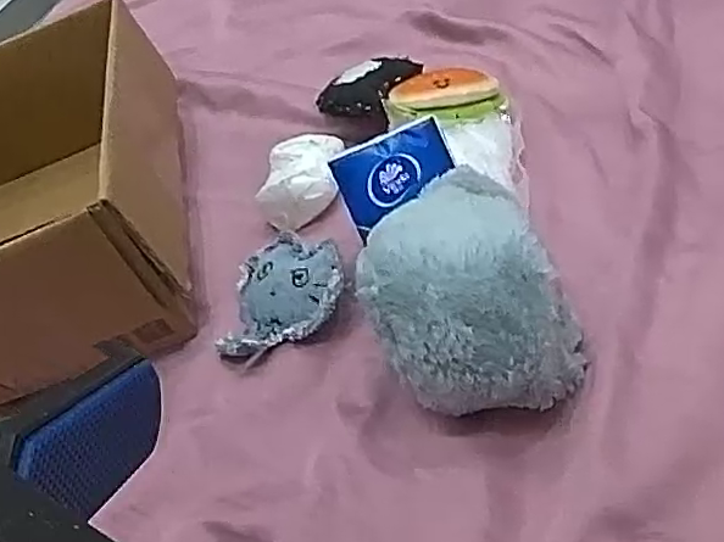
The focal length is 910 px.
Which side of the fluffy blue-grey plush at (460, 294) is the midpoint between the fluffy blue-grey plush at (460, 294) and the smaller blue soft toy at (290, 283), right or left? Left
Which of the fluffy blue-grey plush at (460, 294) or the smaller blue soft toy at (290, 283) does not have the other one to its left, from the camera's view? The smaller blue soft toy
